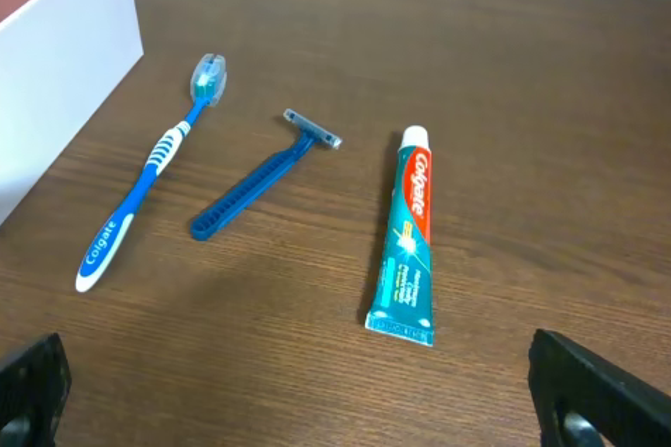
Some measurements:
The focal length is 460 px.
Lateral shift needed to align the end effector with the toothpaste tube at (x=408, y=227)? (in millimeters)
right by 67 millimeters
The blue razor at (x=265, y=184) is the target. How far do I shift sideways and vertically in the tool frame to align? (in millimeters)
left by 15 millimeters; down by 43 millimeters
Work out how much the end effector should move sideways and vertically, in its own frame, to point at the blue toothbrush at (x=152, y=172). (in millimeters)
left by 83 millimeters; down by 34 millimeters
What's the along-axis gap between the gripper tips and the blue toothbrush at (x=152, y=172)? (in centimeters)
about 18.5 centimeters
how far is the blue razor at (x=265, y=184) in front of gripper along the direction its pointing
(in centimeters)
about 19.0 centimeters
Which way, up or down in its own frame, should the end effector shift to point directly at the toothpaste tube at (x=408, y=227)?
down
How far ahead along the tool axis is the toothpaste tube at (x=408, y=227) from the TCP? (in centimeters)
about 15.5 centimeters
